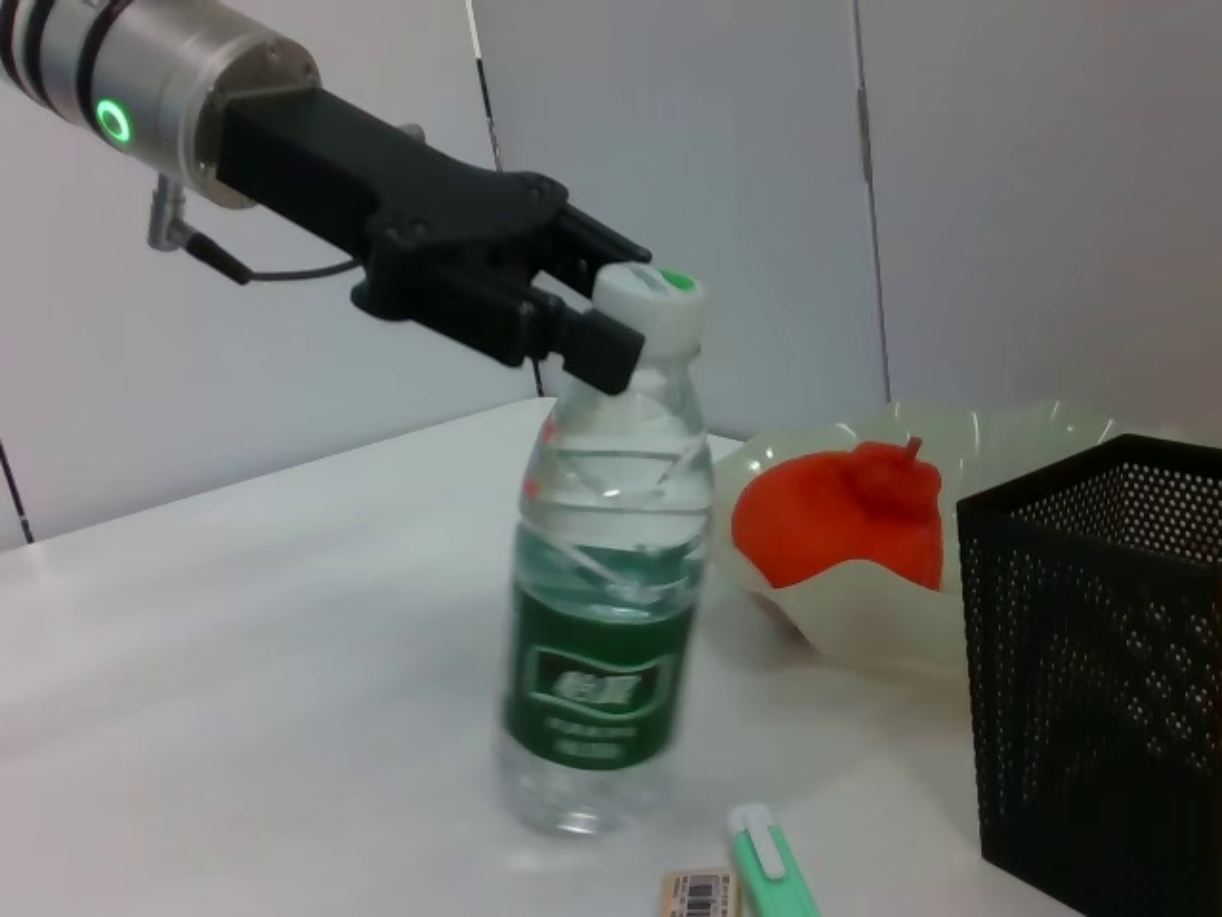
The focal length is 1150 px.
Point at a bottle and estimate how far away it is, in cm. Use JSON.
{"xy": [617, 491], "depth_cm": 32.3}
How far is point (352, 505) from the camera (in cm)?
75.8
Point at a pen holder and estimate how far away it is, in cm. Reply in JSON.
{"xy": [1093, 600], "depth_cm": 27.5}
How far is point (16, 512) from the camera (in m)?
0.795
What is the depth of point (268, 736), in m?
0.471
